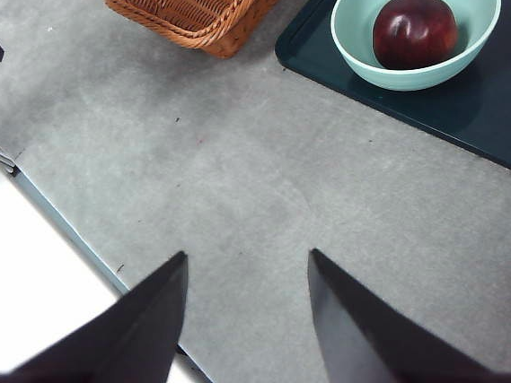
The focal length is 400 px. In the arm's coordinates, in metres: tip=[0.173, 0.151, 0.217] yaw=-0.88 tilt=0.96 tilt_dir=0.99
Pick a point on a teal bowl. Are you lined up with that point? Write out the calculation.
Teal bowl: pixel (373, 56)
Where the gripper would land if lowered vertically: (352, 342)
Gap right in the image: about 0.049 m
Gap up in the image: about 0.231 m
Image right, in the arm's axes = (cos(yaw), sin(yaw)) = (cos(-0.88), sin(-0.88)) = (0.637, -0.771)
Image up, in the arm's axes = (-sin(yaw), cos(yaw)) = (0.771, 0.637)
Move = gap right * image right + gap up * image up = 0.049 * (0.637, -0.771) + 0.231 * (0.771, 0.637) = (0.209, 0.109) m
Target = tip + move = (0.173, 0.151) + (0.209, 0.109) = (0.382, 0.260) m
Distance to move = sqrt(0.209^2 + 0.109^2) = 0.236 m
Lined up (within 0.02 m)? 0.236 >= 0.02, so no
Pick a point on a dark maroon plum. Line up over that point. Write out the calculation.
Dark maroon plum: pixel (414, 30)
Where the gripper would land if lowered vertically: (352, 342)
Gap right in the image: about 0.081 m
Gap up in the image: about 0.206 m
Image right, in the arm's axes = (cos(yaw), sin(yaw)) = (cos(-0.88), sin(-0.88)) = (0.637, -0.771)
Image up, in the arm's axes = (-sin(yaw), cos(yaw)) = (0.771, 0.637)
Move = gap right * image right + gap up * image up = 0.081 * (0.637, -0.771) + 0.206 * (0.771, 0.637) = (0.210, 0.069) m
Target = tip + move = (0.173, 0.151) + (0.210, 0.069) = (0.383, 0.220) m
Distance to move = sqrt(0.210^2 + 0.069^2) = 0.221 m
Already lined up (within 0.02 m)? 0.221 >= 0.02, so no
